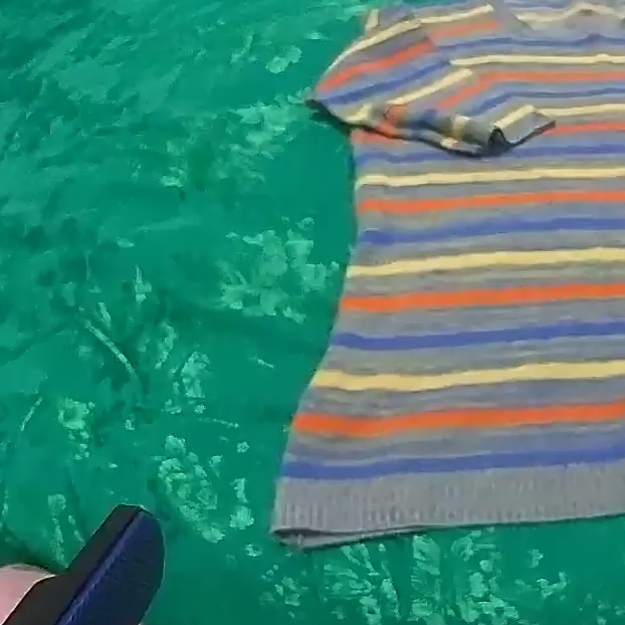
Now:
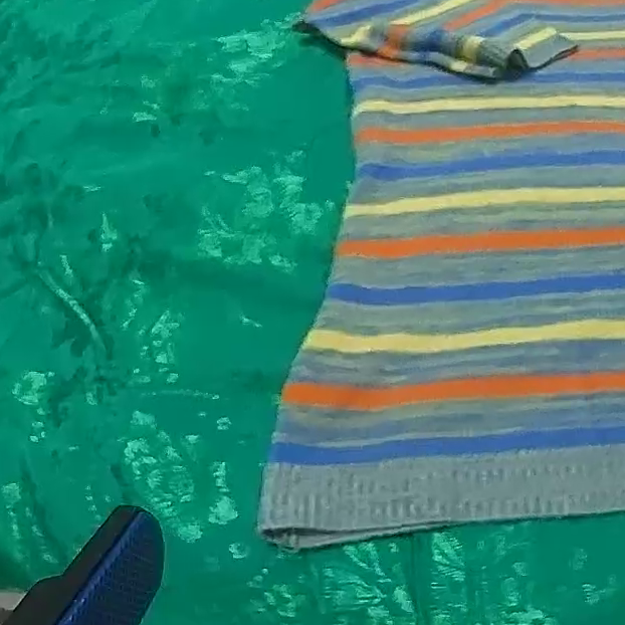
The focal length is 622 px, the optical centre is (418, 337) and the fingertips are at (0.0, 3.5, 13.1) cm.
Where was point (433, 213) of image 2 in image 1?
[422, 274]
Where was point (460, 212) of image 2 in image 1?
[445, 273]
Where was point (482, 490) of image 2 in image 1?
[454, 502]
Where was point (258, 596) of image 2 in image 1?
[269, 588]
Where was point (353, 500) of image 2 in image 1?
[349, 508]
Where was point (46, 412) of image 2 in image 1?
[89, 436]
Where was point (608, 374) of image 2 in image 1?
[563, 407]
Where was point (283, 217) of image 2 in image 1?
[295, 275]
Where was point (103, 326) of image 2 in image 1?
[139, 365]
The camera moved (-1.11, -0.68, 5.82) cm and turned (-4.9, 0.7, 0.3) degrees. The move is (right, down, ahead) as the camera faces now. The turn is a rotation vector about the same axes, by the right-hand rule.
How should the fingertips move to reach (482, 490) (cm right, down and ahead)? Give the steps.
In image 1: (454, 502)
Lens distortion: small
With the camera's turn undone = (454, 502) rotated by (4.9, -0.7, -0.3) degrees = (446, 446)
Disparity in y = 446 - 490 = -44 px
Pixels from centre = 446 - 337 = 109 px
Depth = (focal length * move down - pixels from centre * move ahead) / disparity = (622 * (-0.68) - 109 * 5.82) / (-44) = (-422.96 - 634.38) / (-44) = -1057.34 / (-44) = 24.0 cm
Right of the camera: about 2.6 cm
Down from the camera: about 6.1 cm
Offset = (right, down, depth) - fingertips = (2.6, 6.1, 24.0) - (0.0, 3.5, 13.1) = (2.6, 2.6, 10.9) cm
Between the fingers? no
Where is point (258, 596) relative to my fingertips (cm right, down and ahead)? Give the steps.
In image 1: (269, 588)
Lens distortion: noticeable, but triangulation still works here
With the camera's turn undone = (269, 588) rotated by (4.9, -0.7, -0.3) degrees = (267, 529)
Disparity in y = 529 - 596 = -67 px
Pixels from centre = 529 - 337 = 192 px
Depth = (focal length * move down - pixels from centre * move ahead) / disparity = (622 * (-0.68) - 192 * 5.82) / (-67) = (-422.96 - 1117.44) / (-67) = -1540.4 / (-67) = 23.0 cm
Right of the camera: about -6.4 cm
Down from the camera: about 10.5 cm
Offset = (right, down, depth) - fingertips = (-6.4, 10.5, 23.0) - (0.0, 3.5, 13.1) = (-6.4, 7.0, 9.9) cm
Between the fingers? no
